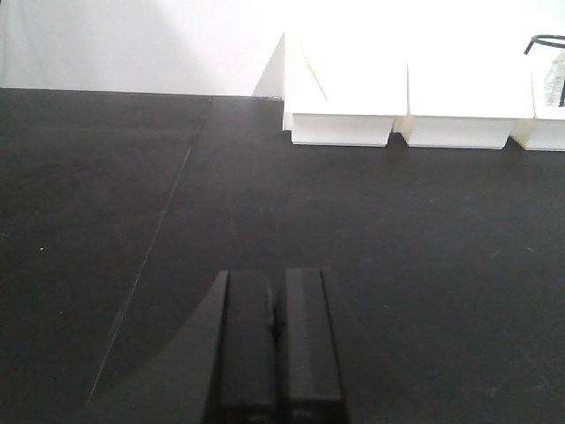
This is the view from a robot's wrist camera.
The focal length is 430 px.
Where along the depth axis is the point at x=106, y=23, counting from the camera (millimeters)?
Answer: 716
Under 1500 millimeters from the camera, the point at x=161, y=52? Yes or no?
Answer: yes
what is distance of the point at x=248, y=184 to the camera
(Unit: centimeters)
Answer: 50
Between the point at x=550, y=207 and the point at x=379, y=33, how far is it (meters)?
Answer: 0.39
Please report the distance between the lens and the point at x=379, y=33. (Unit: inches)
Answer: 28
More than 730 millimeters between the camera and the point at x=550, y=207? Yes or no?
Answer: no
